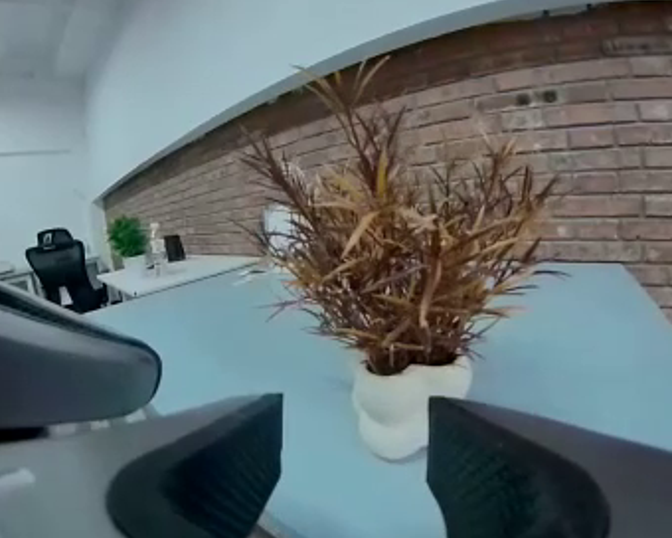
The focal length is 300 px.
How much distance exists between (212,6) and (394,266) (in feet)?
5.38

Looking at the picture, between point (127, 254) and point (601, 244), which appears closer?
point (601, 244)

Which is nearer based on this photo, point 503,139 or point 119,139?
point 503,139

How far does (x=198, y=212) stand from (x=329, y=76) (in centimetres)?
113.2

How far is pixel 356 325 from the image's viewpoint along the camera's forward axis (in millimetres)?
176

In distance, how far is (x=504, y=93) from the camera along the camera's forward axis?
2.113ft

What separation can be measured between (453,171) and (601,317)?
55.6 cm

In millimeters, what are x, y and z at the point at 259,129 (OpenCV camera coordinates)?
(-337, -608, 1211)

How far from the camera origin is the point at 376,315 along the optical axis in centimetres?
15.9

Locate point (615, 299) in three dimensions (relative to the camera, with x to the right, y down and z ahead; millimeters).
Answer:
(474, 58, 391)

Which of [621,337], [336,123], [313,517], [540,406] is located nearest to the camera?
[313,517]

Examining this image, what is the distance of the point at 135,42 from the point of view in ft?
5.35

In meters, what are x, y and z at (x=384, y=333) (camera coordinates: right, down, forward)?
(0.028, 0.038, 0.173)

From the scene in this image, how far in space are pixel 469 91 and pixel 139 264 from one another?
1395 millimetres

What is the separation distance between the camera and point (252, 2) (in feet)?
3.01

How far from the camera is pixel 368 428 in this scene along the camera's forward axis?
0.21 m

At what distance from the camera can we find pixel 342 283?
151 mm

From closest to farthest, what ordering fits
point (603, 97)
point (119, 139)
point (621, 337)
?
point (621, 337), point (603, 97), point (119, 139)

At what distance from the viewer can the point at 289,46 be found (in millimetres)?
866

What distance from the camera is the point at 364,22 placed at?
69.5 centimetres

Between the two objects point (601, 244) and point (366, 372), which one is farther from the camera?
point (601, 244)

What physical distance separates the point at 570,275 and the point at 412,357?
57.7cm

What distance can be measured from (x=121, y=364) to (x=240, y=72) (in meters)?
1.29
